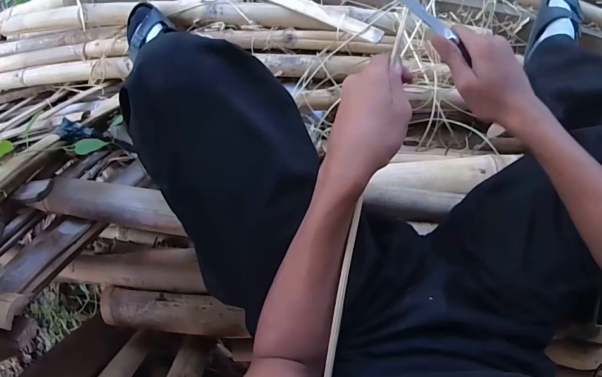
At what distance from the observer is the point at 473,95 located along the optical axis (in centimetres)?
34.0

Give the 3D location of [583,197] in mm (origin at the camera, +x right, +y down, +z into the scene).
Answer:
(265, 11, 298)

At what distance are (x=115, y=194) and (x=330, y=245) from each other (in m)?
0.34

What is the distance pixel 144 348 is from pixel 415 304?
0.50 m

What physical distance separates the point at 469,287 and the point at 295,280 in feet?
0.65

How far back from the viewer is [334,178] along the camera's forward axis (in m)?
0.32

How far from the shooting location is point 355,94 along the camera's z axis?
1.075 ft

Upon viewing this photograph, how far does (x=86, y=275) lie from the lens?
57.6 cm

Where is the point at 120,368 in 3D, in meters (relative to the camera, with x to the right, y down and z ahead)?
(-0.316, 0.288, 0.546)

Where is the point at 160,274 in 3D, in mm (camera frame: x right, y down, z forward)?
(-234, 136, 593)

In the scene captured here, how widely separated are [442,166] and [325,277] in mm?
325

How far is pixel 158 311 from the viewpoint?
561mm

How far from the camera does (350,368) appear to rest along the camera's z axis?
357 millimetres

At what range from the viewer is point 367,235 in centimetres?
43.9

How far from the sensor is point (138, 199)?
0.51m

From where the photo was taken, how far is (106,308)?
55.6cm
